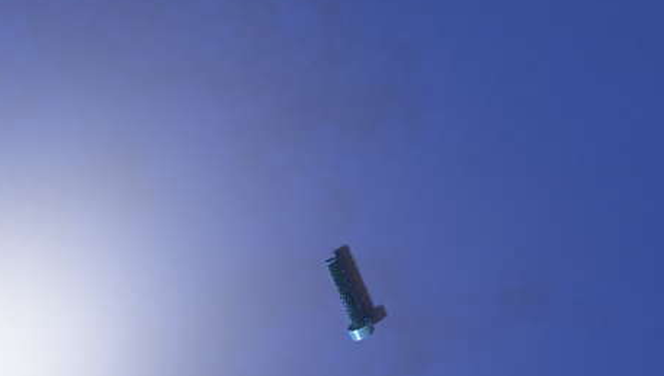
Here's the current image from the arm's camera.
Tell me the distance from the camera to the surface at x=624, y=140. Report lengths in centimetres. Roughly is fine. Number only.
20
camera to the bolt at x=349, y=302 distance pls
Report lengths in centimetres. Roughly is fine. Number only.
21
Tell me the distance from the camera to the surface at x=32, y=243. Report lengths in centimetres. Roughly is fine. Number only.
22
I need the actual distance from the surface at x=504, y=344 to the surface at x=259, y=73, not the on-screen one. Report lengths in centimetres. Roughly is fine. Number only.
8
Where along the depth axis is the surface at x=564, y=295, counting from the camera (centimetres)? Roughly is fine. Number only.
21
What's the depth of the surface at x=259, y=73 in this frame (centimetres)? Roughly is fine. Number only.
20
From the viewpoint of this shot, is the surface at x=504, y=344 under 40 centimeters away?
Yes.
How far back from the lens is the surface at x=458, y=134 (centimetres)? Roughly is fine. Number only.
20
